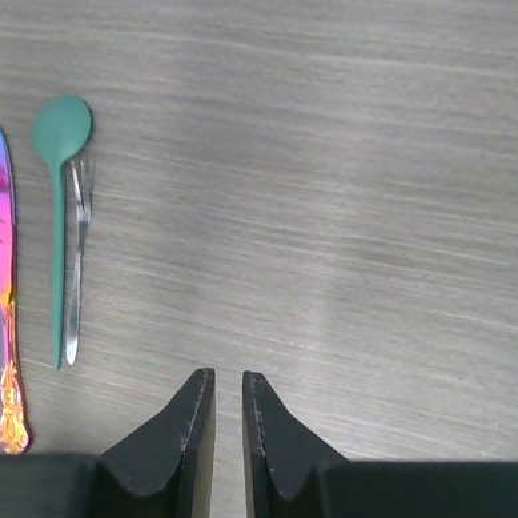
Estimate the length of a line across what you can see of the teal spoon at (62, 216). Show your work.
Physical span ≈ 16.4 cm
Edges: (62, 96), (62, 352)
Apparent span = 352 − 96 = 256 px
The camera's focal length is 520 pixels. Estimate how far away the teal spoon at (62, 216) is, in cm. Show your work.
Depth = focal length × physical span / apparent span = 520 × 16.4 / 256 = 33.3 cm
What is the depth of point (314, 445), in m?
0.092
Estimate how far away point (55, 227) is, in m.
0.335
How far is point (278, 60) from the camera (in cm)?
29.5
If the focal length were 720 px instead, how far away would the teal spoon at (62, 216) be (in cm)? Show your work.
Depth = focal length × physical span / apparent span = 720 × 16.4 / 256 = 46.1 cm
